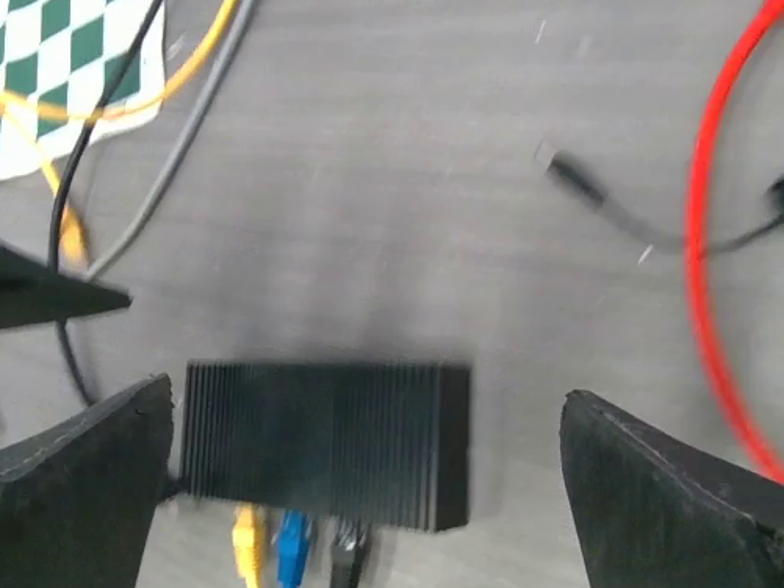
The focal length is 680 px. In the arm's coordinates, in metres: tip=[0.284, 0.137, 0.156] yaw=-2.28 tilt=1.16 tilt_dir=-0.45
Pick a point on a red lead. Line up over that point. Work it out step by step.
Red lead: pixel (698, 180)
Where the gripper would land: (542, 428)
Offset right in the image ~ 0.065 m
Offset up in the image ~ 0.082 m
Image right, in the arm's axes = (cos(yaw), sin(yaw)) = (cos(-2.28), sin(-2.28)) = (-0.651, -0.759)
Image up, in the arm's axes = (-sin(yaw), cos(yaw)) = (0.759, -0.651)
Move = offset right * image right + offset up * image up = 0.065 * (-0.651, -0.759) + 0.082 * (0.759, -0.651) = (0.020, -0.103) m
Target = tip + move = (0.284, 0.137) + (0.020, -0.103) = (0.304, 0.034) m
Distance to move = sqrt(0.020**2 + (-0.103)**2) = 0.105 m
Already lined up (within 0.02 m)? 0.105 >= 0.02, so no
